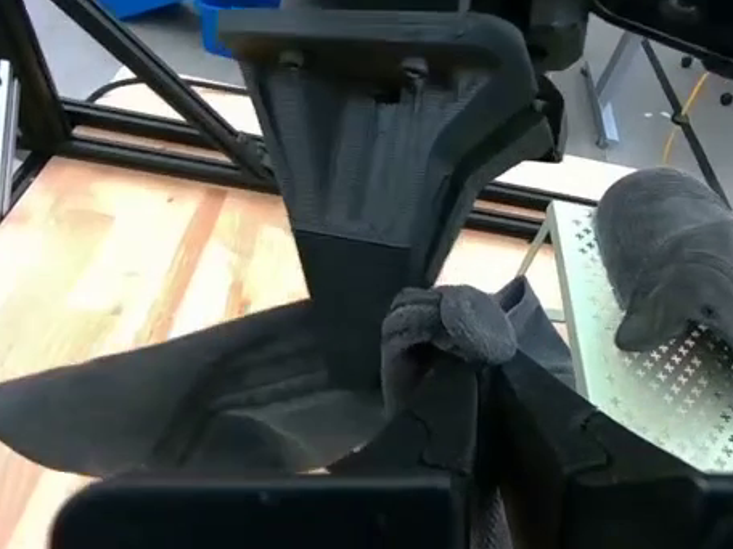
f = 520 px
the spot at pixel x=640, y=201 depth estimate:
0.393 meters.
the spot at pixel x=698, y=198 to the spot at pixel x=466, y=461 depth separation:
0.327 meters.
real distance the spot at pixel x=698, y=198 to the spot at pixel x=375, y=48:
0.399 meters.
